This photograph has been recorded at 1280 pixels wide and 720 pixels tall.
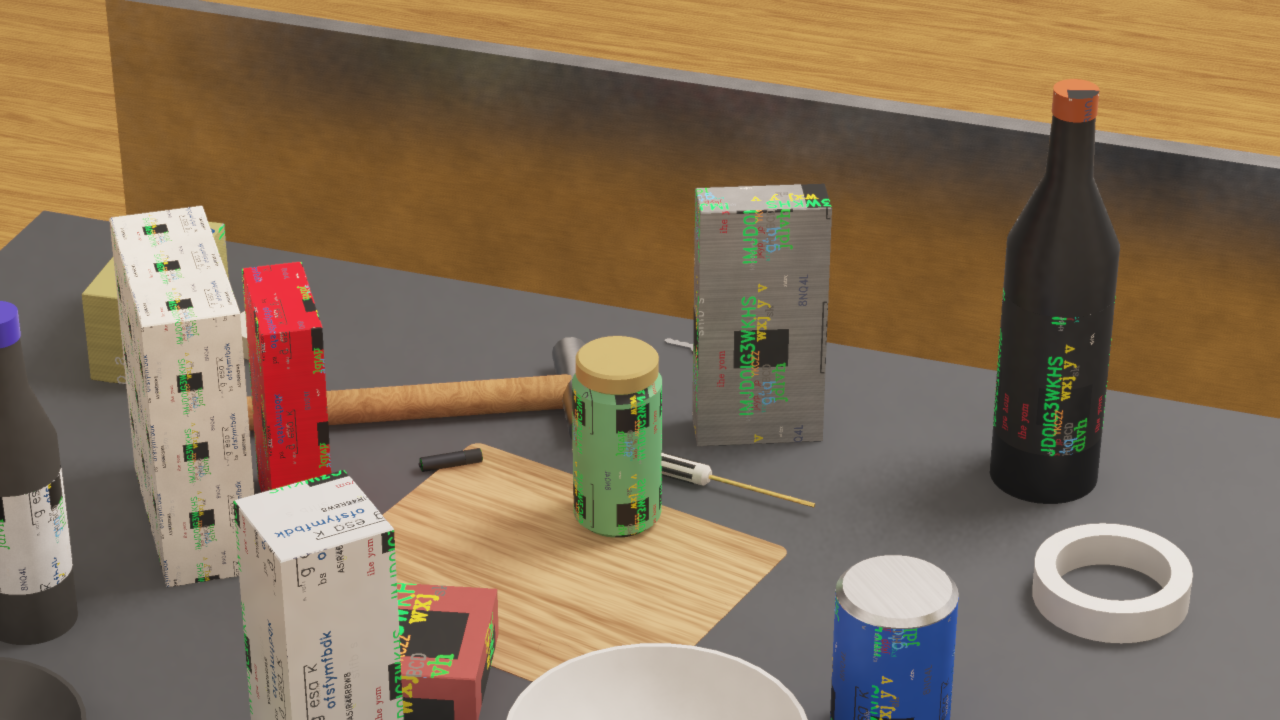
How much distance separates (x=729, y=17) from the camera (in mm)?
4425

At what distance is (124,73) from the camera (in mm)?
2532

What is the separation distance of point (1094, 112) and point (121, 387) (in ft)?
2.46

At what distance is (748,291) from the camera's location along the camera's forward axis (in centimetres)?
206.1

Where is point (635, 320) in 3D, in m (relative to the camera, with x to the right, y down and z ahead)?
(-0.003, -0.030, 2.280)

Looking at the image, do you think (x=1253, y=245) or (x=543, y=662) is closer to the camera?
(x=543, y=662)

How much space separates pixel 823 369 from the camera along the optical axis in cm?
209.9

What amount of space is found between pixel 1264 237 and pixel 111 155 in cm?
214.2

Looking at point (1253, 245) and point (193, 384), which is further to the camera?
point (1253, 245)

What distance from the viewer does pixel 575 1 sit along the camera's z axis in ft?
14.68

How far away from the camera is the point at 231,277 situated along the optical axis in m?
2.34

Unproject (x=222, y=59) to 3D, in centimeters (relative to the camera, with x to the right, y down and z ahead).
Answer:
(-35.1, -25.3, 249.2)

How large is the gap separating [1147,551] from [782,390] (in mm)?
290

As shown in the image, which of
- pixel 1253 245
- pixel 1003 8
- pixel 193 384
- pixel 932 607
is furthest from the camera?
pixel 1003 8

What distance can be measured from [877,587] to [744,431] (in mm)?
353

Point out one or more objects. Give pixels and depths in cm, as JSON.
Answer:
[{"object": "can", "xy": [893, 641], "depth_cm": 176.1}]

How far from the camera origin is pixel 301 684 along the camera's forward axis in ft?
5.63

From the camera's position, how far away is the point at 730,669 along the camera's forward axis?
5.966ft
